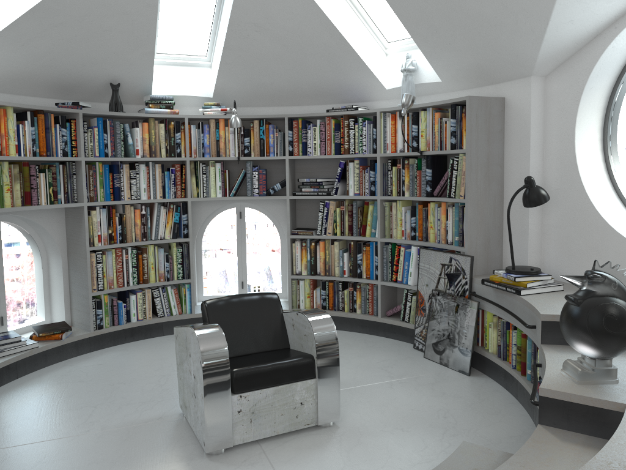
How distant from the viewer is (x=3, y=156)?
3.93m

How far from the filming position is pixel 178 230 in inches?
212

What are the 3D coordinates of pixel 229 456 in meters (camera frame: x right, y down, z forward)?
(-0.45, 1.27, 2.91)

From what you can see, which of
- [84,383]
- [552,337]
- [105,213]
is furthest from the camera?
[105,213]

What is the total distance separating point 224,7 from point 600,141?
316 centimetres

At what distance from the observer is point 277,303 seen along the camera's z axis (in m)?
3.59

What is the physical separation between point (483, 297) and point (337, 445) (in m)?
1.57

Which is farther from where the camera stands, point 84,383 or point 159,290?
point 159,290

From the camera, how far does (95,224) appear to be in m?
4.65

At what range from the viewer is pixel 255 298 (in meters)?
3.57

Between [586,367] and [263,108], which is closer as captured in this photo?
[586,367]

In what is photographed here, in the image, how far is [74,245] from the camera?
15.4ft

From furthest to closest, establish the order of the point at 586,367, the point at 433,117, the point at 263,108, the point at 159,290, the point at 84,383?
1. the point at 263,108
2. the point at 159,290
3. the point at 433,117
4. the point at 84,383
5. the point at 586,367

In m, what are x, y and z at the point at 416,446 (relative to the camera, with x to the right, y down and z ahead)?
(0.57, 1.25, 2.98)

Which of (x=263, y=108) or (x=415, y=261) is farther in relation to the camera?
(x=263, y=108)

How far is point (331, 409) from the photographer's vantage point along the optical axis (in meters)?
3.19

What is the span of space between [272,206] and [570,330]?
3.52 meters

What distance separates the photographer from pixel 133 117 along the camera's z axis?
16.1ft

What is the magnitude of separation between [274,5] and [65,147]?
206 cm

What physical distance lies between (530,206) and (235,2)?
275cm

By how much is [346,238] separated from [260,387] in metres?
2.27

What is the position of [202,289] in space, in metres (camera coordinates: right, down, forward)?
(-1.16, 0.74, 5.68)

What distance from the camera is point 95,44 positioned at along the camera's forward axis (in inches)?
170
